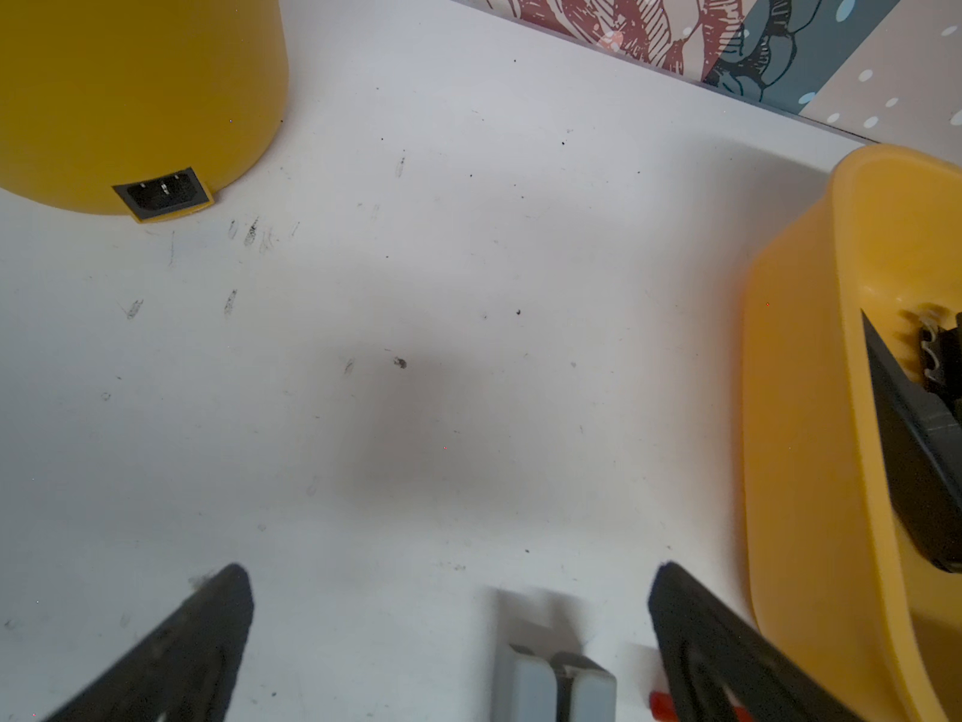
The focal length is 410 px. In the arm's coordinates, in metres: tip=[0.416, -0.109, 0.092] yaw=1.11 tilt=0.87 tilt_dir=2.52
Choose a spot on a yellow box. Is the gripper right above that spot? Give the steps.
Yellow box: at (910, 244)
Going straight down, the gripper lands at: (412, 560)
Offset right in the image ≈ 0.267 m
Offset up in the image ≈ 0.147 m
Image right, in the arm's axes = (cos(yaw), sin(yaw)) = (cos(1.11), sin(1.11)) = (0.445, 0.896)
Image up, in the arm's axes = (-sin(yaw), cos(yaw)) = (-0.896, 0.445)
Move = offset right · image right + offset up · image up = 0.267 · (0.445, 0.896) + 0.147 · (-0.896, 0.445) = (-0.013, 0.305) m
Target = tip + move = (0.416, -0.109) + (-0.013, 0.305) = (0.403, 0.196) m
Distance to move = √((-0.013)² + 0.305²) = 0.305 m
Lined up (within 0.02 m)? 0.305 ≥ 0.02, so no
